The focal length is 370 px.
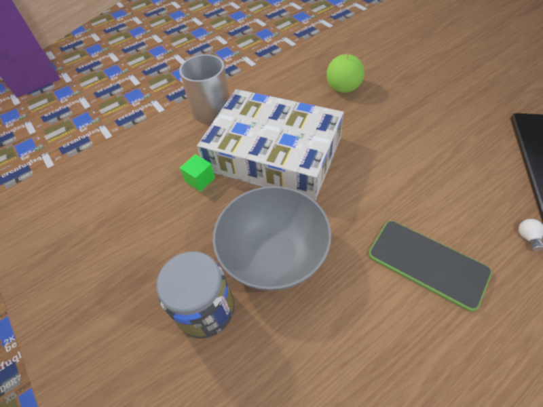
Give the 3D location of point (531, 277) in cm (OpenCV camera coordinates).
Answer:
(35.3, 10.0, 50.4)

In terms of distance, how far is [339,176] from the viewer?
625 millimetres

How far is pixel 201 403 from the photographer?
440 mm

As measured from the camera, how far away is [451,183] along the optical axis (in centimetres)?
60.3

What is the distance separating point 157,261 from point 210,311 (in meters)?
0.17

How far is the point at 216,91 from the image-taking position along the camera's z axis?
0.67m

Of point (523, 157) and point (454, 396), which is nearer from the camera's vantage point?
point (454, 396)

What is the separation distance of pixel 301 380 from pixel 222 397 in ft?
0.31

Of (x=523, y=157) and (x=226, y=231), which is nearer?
(x=226, y=231)

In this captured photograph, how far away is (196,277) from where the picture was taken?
0.42 m

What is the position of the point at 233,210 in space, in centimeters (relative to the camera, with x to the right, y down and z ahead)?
(-5.6, 1.0, 54.4)

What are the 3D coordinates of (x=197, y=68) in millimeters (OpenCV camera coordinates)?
(-139, -256, 703)

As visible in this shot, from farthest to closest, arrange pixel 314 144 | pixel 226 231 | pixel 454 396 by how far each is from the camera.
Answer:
pixel 314 144
pixel 226 231
pixel 454 396

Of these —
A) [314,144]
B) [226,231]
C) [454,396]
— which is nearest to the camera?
[454,396]

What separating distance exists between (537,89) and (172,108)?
2.352 ft

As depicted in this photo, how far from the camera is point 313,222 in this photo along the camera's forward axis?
541 mm

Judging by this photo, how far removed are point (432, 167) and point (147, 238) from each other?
0.48 meters

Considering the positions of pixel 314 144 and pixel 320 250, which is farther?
pixel 314 144

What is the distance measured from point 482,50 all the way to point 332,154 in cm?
46.3

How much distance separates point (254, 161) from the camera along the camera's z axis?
0.58m

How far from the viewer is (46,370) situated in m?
0.47

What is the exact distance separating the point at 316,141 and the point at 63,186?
0.45 metres

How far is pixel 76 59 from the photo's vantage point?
96.34 inches
